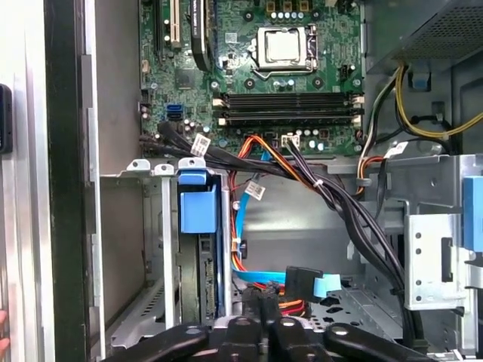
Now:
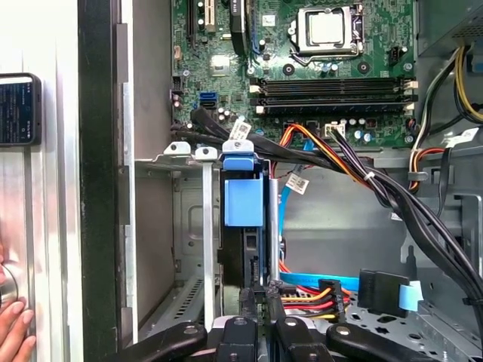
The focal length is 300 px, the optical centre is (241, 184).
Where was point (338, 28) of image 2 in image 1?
[294, 46]
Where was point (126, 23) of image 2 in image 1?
[90, 54]
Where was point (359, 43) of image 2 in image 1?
[313, 60]
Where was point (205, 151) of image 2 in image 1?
[163, 168]
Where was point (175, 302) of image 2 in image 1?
[143, 301]
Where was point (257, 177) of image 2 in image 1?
[210, 189]
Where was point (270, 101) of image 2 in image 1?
[232, 113]
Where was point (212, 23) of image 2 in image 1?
[177, 40]
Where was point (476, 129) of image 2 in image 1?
[406, 143]
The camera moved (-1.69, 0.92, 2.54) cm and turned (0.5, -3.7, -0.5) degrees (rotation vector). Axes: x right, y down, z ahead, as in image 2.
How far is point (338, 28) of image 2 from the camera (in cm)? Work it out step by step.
Same point in image 1: (294, 46)
Lens distortion: small
With the camera's turn undone = (294, 46) rotated by (-0.5, 3.7, 0.5) degrees = (315, 48)
Parallax in x = 315 - 338 = -23 px
Pixels from centre = 315 - 241 = 74 px
Depth = (focal length * move right - pixels from centre * move ahead) / parallax = (300 * (-1.69) - 74 * 2.54) / (-23) = (-507 - 187.96) / (-23) = -694.96 / (-23) = 30.2 cm
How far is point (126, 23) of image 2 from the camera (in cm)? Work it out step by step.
Same point in image 1: (90, 54)
Lens distortion: small
With the camera's turn undone = (90, 54) rotated by (-0.5, 3.7, 0.5) degrees = (115, 60)
Parallax in y = 60 - 23 = 37 px
Pixels from centre = 60 - 184 = -124 px
Depth = (focal length * move down - pixels from centre * move ahead) / parallax = (300 * 0.92 - (-124) * 2.54) / 37 = (276 - (-314.96)) / 37 = 590.96 / 37 = 16.0 cm
